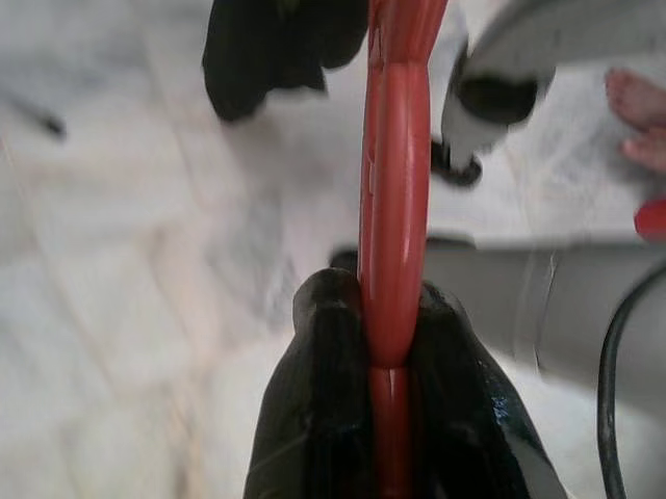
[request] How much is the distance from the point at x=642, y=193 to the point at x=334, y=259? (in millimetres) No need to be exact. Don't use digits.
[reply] six hundred seventy-eight millimetres
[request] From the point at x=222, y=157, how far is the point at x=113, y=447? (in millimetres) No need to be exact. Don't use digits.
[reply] five hundred twenty-nine millimetres
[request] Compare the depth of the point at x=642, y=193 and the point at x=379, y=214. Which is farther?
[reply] the point at x=642, y=193
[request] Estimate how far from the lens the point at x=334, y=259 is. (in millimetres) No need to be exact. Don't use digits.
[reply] seven hundred sixty-six millimetres
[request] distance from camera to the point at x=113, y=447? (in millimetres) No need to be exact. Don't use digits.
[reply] seven hundred sixteen millimetres
